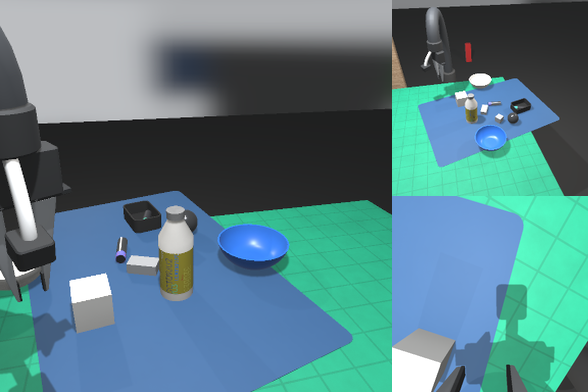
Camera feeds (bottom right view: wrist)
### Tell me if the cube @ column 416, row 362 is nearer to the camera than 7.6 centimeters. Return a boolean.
false

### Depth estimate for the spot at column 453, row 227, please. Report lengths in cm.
20.8 centimeters

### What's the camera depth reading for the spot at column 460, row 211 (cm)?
20.4 centimeters

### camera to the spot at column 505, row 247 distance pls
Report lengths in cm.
20.7 centimeters

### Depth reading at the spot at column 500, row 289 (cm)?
21.6 centimeters

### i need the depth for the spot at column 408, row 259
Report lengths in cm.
21.8 centimeters

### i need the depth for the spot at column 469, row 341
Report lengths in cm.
23.0 centimeters

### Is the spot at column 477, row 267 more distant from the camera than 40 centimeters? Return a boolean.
false

